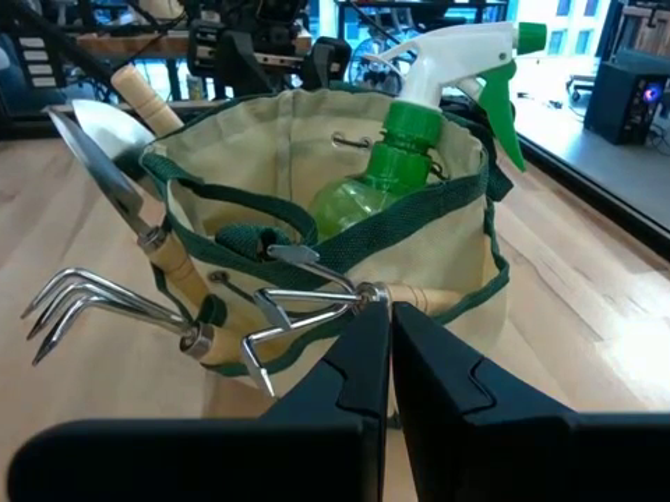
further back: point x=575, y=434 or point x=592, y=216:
point x=592, y=216
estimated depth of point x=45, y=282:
38.6cm
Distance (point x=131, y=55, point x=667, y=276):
176.3cm
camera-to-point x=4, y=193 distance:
53.1cm
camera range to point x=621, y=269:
39.2cm
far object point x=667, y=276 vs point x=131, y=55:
point x=131, y=55
